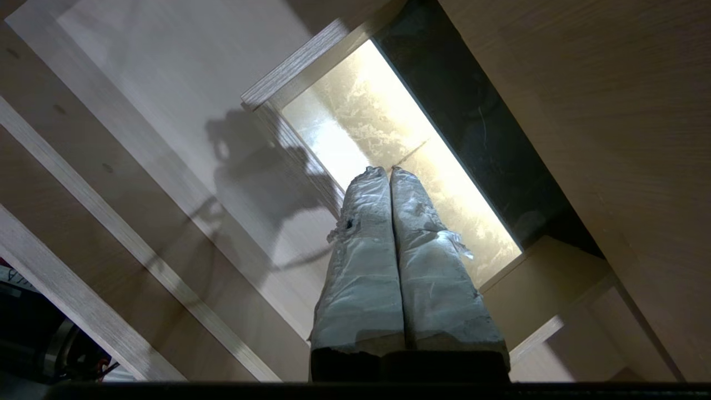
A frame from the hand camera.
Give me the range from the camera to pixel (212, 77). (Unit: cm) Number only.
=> 46.5
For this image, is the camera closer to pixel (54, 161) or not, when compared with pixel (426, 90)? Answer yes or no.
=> Yes
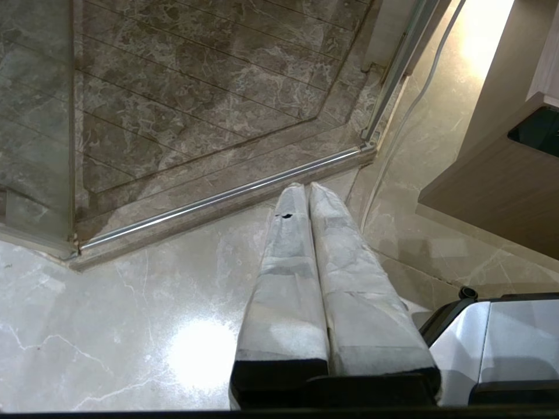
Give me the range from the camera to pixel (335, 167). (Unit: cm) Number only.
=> 63.9
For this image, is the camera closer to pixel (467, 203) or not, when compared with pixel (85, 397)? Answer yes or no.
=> Yes
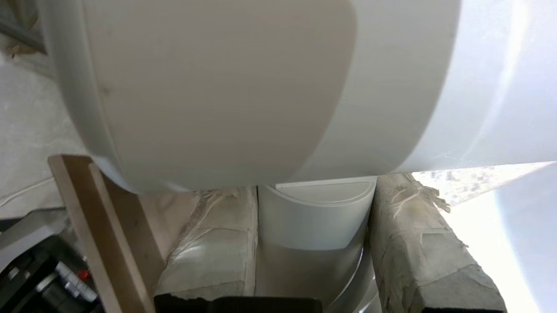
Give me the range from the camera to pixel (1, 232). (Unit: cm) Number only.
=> 81.2
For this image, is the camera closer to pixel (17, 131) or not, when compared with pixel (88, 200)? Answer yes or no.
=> No
